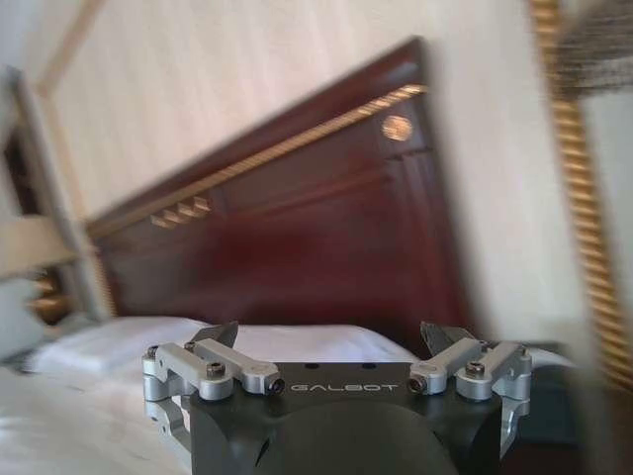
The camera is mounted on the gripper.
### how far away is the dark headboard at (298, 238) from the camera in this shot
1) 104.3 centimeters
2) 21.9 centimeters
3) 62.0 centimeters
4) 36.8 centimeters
1

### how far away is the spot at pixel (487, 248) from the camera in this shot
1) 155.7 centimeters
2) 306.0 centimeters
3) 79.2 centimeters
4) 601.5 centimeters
3

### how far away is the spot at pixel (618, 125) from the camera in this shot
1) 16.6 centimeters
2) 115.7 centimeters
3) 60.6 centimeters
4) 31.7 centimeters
3

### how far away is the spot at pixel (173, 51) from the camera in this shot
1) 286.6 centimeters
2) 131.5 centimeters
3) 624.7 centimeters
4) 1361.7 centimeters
2

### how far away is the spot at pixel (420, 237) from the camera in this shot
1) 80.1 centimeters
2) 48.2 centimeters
1

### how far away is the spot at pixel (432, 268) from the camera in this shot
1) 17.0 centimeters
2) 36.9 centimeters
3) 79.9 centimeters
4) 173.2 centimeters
3

